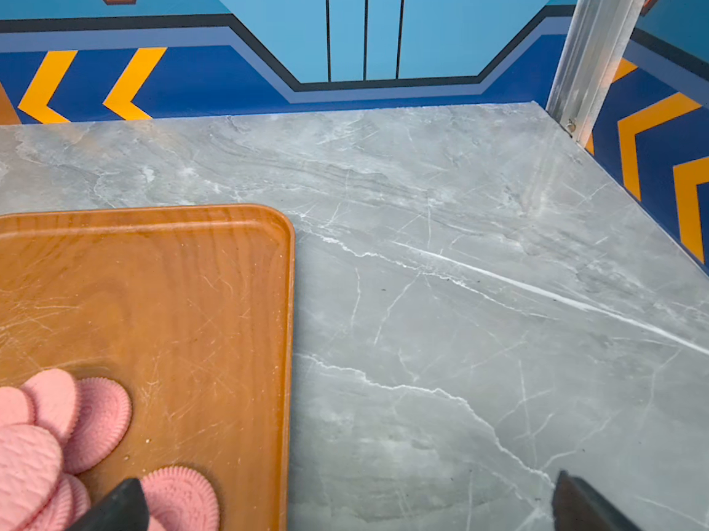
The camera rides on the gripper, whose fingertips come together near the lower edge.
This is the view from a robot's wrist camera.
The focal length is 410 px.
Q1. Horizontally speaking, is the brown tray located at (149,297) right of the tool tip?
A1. No

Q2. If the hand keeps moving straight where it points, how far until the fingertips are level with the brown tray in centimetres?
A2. 14.4 cm

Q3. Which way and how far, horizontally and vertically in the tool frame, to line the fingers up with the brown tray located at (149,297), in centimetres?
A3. 12.0 cm left; 3.6 cm down

